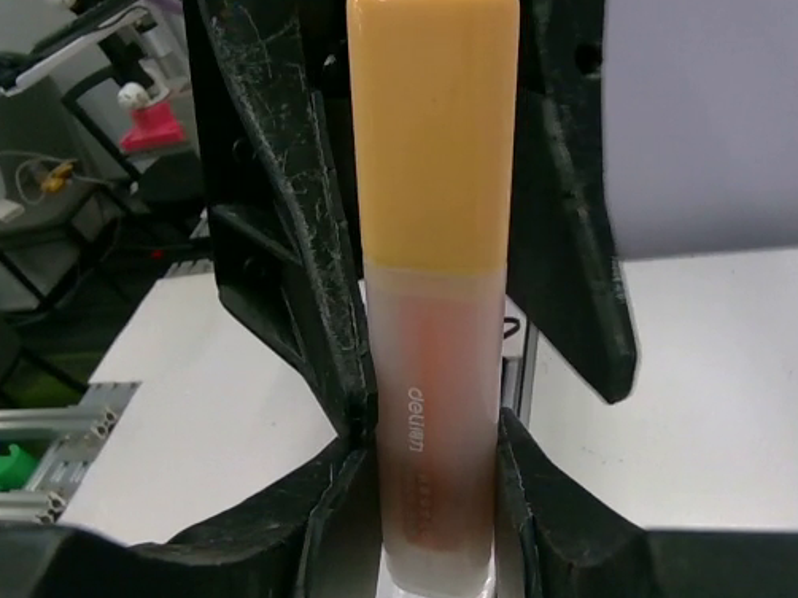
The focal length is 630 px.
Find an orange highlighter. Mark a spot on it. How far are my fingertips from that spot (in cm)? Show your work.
Where the fingertips would meet: at (439, 421), depth ~ 14.9 cm
Orange highlighter: at (434, 27), depth ~ 8.1 cm
Forward = object depth - fingertip depth = 8.1 - 14.9 = -6.8 cm
Right of the fingertips ~ 0.2 cm
Down from the fingertips ~ -6.0 cm
Straight-line distance = sqrt(forward**2 + right**2 + down**2) = sqrt((-6.8)**2 + 0.2**2 + (-6.0)**2) = 9.1 cm
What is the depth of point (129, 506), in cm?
67.9
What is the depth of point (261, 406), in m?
0.732
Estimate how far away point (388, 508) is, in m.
0.125
